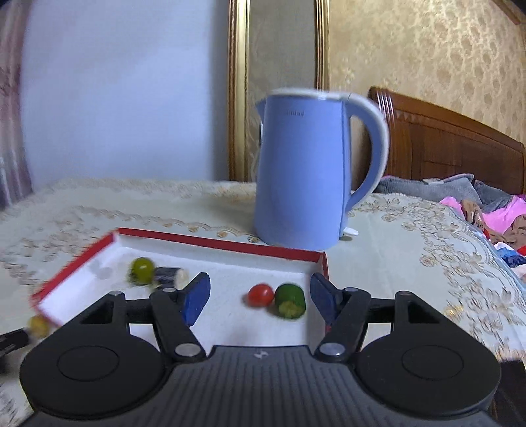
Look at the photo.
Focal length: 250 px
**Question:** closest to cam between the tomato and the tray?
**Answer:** tomato

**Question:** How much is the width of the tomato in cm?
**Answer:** 3.0

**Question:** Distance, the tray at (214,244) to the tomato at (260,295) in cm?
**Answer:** 10.7

